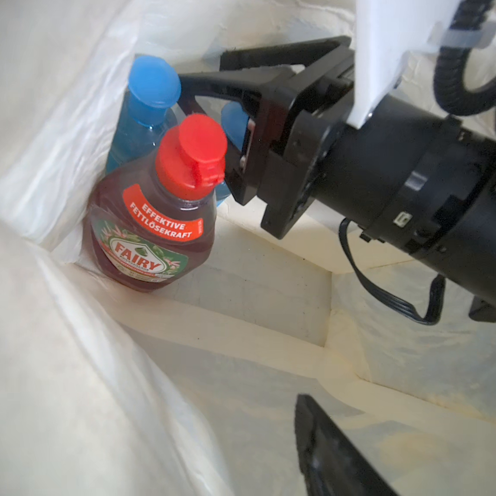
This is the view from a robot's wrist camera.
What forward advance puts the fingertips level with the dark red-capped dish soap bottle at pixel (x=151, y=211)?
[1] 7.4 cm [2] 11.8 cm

[1] 7.4 cm

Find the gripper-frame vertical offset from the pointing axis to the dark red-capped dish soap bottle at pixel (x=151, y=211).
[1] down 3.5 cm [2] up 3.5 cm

[2] up 3.5 cm

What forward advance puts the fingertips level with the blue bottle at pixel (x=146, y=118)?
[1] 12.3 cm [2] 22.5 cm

[1] 12.3 cm

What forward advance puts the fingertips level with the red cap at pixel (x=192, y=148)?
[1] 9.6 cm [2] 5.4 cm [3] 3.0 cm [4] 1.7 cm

[2] 5.4 cm

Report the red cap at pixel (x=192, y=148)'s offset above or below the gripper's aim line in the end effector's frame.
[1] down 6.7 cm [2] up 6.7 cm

[2] up 6.7 cm

